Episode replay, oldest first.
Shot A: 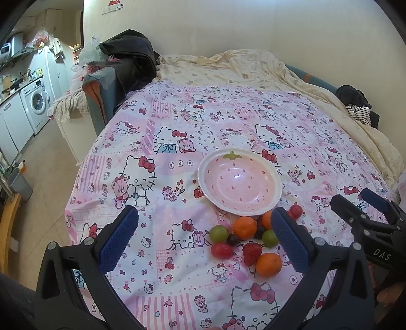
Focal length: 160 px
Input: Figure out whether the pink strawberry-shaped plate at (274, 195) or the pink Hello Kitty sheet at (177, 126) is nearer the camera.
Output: The pink strawberry-shaped plate, I think.
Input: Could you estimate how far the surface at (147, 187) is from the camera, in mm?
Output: About 315mm.
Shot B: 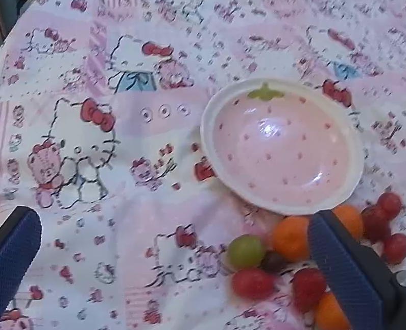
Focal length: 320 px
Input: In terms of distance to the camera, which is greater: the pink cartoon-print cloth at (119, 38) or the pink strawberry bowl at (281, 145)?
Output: Probably the pink cartoon-print cloth.
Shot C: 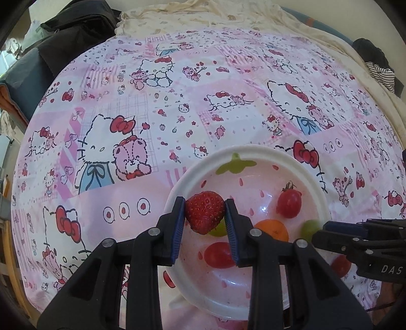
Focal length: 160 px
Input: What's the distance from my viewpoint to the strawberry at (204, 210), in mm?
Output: The strawberry at (204, 210) sits about 102mm away.
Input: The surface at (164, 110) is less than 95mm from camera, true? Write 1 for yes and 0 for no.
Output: 0
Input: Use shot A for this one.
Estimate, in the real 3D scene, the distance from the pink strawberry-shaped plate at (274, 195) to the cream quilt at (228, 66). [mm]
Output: Roughly 1315mm in a straight line.
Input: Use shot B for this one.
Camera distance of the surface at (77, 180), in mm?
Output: 309mm, roughly.
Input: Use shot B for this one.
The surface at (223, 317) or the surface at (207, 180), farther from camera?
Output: That's the surface at (207, 180).
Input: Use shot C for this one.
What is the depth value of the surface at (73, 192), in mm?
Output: About 136mm from the camera.
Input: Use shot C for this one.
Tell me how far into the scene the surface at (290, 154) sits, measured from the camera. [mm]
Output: That's 189mm.
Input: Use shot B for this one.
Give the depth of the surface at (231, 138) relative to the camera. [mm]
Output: 369mm from the camera.
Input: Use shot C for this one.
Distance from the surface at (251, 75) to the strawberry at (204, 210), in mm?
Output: I'd say 293mm.
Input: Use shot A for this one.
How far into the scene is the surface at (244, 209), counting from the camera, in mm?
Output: Roughly 303mm.
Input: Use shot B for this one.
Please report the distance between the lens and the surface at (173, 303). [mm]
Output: Somewhere near 249mm.
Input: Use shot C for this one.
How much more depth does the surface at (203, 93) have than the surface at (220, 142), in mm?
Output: About 56mm.
